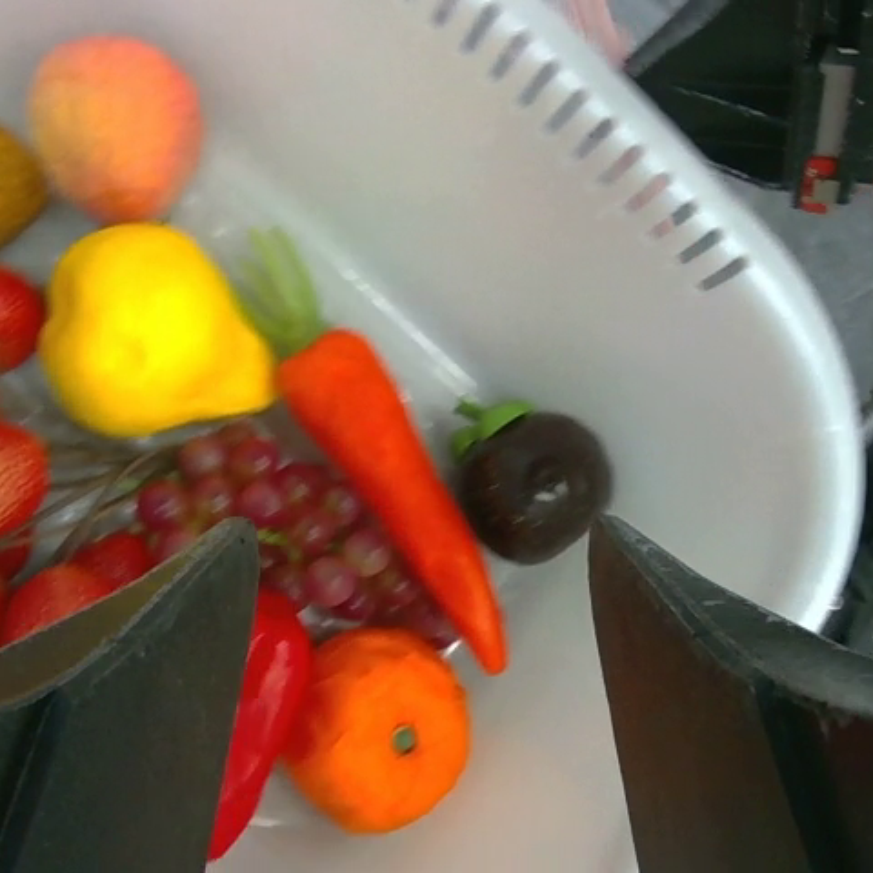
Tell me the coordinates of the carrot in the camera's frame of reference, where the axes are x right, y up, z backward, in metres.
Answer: (-0.014, -0.014, -0.291)
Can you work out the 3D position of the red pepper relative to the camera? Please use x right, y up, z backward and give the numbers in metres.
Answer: (-0.053, -0.082, -0.246)
